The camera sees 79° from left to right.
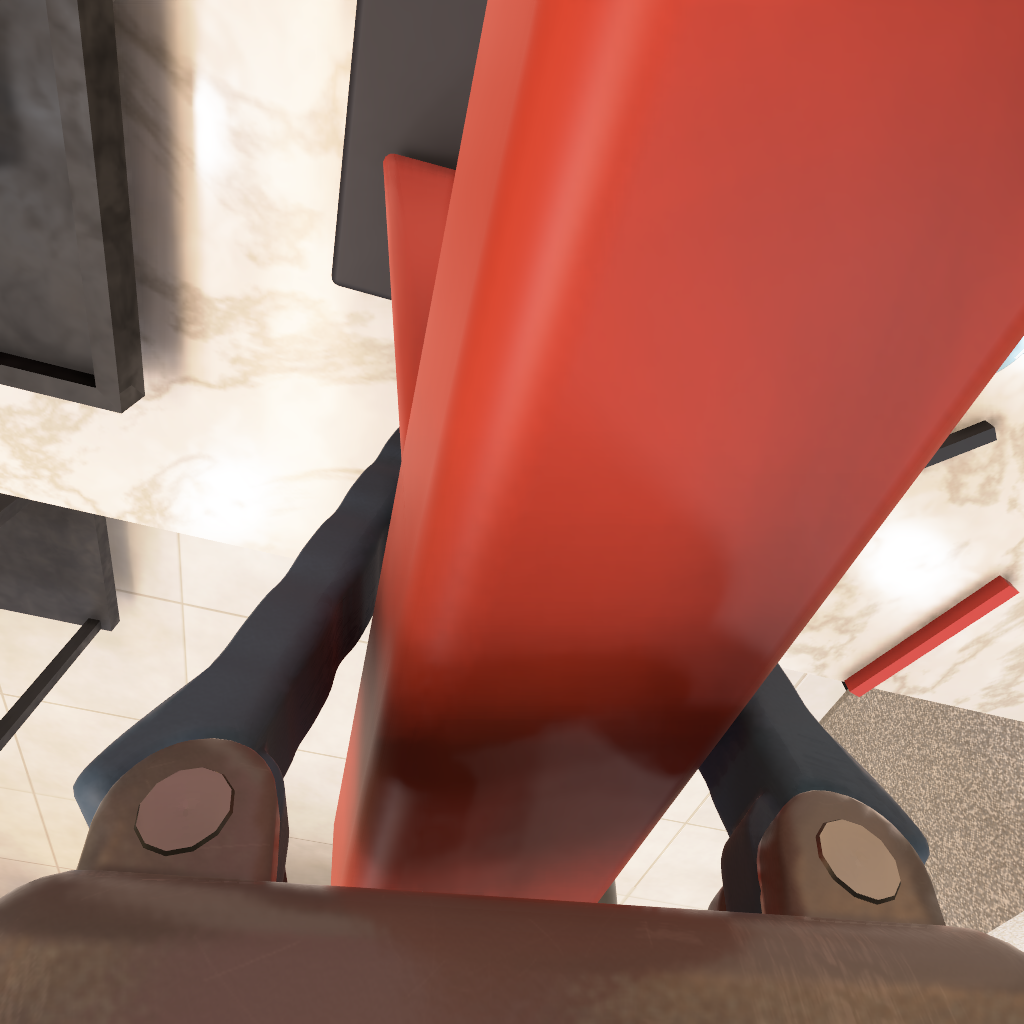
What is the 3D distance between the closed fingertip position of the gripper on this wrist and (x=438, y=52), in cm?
22.2

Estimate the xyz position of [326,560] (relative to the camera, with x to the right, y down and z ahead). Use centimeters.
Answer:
(-3.1, 0.8, 10.4)

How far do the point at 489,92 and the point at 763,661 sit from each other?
0.070 m

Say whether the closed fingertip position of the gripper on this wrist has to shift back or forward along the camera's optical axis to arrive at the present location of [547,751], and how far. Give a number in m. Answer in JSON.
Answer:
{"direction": "back", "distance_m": 0.093}

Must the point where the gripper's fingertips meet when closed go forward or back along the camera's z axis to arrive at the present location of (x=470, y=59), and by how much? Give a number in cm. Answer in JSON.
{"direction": "forward", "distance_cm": 11.1}

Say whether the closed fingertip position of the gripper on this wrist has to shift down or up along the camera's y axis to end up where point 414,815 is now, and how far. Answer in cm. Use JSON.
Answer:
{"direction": "down", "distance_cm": 6.6}

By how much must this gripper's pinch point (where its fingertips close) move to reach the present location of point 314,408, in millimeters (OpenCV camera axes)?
(-154, -58, 303)

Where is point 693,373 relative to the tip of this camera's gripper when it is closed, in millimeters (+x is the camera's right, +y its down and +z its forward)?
(15, 11, -124)

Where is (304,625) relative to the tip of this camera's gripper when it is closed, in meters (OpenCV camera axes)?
(-0.031, 0.040, -0.083)

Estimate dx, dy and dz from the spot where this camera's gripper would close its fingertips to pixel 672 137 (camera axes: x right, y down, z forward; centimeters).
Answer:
(1.0, -0.2, -13.5)

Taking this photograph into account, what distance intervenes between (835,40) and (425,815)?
0.093 metres

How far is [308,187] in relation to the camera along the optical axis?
0.391 meters

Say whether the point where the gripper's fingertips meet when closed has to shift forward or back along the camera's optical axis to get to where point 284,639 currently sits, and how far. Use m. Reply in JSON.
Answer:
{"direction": "back", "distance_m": 0.086}

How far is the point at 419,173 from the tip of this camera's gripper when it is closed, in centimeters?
16.4

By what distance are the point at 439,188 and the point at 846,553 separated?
0.786 ft

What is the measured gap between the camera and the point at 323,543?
107 millimetres

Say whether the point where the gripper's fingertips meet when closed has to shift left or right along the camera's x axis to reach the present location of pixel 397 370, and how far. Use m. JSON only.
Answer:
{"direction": "left", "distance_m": 0.021}

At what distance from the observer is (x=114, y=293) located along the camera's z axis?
1.247ft

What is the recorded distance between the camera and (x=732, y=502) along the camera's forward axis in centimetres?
6.1

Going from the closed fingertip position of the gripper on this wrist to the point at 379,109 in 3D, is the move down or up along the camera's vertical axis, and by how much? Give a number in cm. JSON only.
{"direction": "up", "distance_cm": 17.2}
